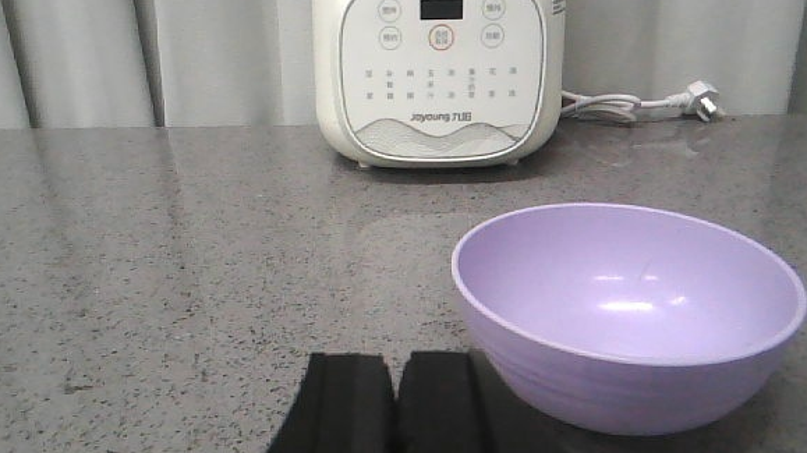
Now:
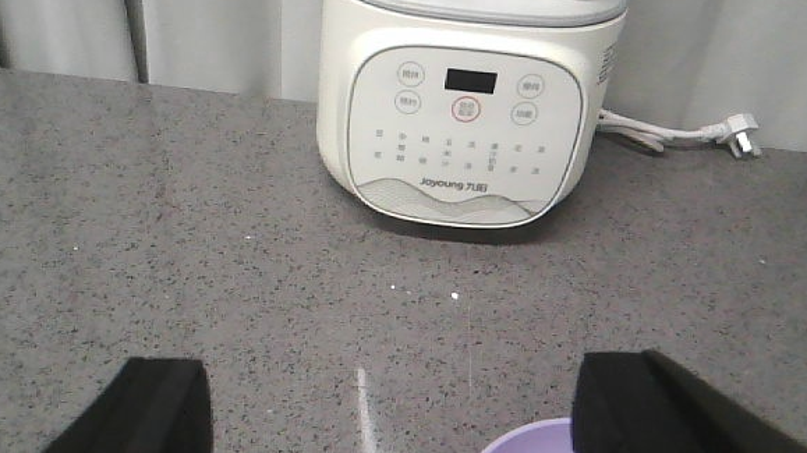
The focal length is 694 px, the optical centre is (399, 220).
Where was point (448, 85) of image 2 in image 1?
[422, 16]
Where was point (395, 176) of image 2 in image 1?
[387, 115]
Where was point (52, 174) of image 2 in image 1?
[78, 177]
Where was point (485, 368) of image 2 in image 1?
hidden
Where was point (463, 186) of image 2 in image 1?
[449, 116]
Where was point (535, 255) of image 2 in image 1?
[527, 184]
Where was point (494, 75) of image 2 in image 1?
[460, 1]
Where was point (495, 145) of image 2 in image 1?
[472, 71]
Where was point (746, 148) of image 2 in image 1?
[711, 109]
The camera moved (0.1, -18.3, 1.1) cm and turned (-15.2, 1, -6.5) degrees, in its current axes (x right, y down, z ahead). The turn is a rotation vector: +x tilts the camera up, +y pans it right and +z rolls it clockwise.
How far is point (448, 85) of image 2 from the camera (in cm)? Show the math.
In image 1: (422, 16)
Lens distortion: small
With the camera's turn undone = (422, 16) rotated by (15.2, -1, 6.5) degrees = (449, -202)
Parallax in y = -202 - 85 = -287 px
Pixels from centre = -202 - 220 = -422 px
Depth = (focal length * move down - pixels from centre * move ahead) / parallax = (694 * (-18.3) - (-422) * 1.1) / (-287) = (-12700.2 - (-464.2)) / (-287) = -12236 / (-287) = 42.6 cm
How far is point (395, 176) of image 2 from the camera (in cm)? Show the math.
In image 1: (387, 115)
Lens distortion: small
With the camera's turn undone = (387, 115) rotated by (15.2, -1, 6.5) degrees = (397, -87)
Parallax in y = -87 - 176 = -263 px
Pixels from centre = -87 - 220 = -307 px
Depth = (focal length * move down - pixels from centre * move ahead) / parallax = (694 * (-18.3) - (-307) * 1.1) / (-263) = (-12700.2 - (-337.7)) / (-263) = -12362.5 / (-263) = 47.0 cm
